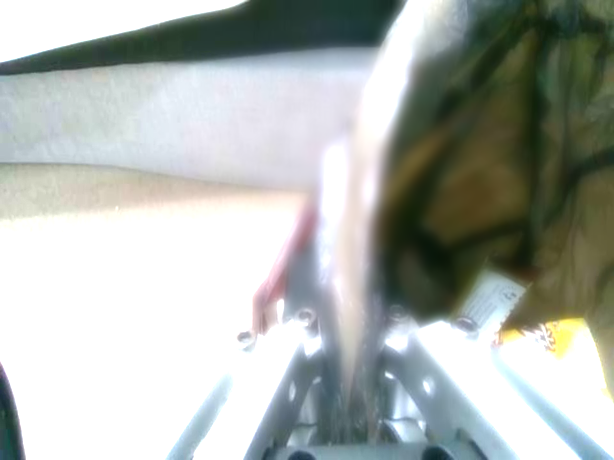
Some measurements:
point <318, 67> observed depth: 0.456 metres
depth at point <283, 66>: 0.465 metres
